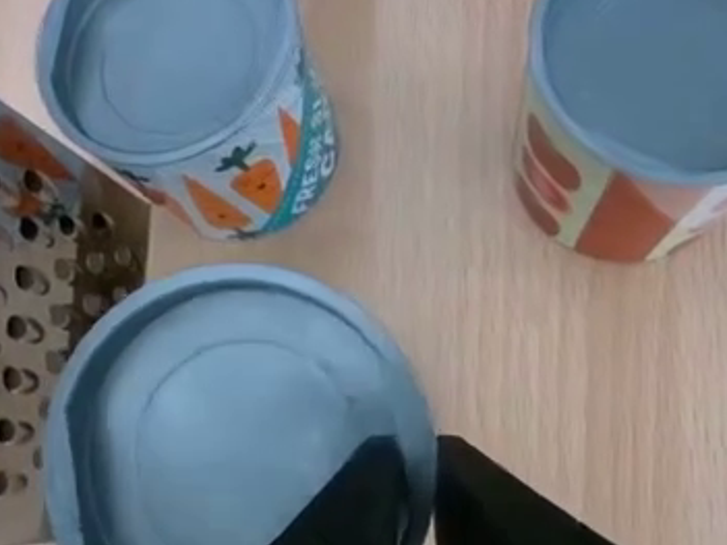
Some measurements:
1. Looking at this frame, should the TCP go left to align with the can at (699, 59)?
(A) No
(B) Yes
(A) No
2. how far do the fingers have to go forward to get to the can at (699, 59)
(A) 10.0cm
(B) 5.1cm
(B) 5.1cm
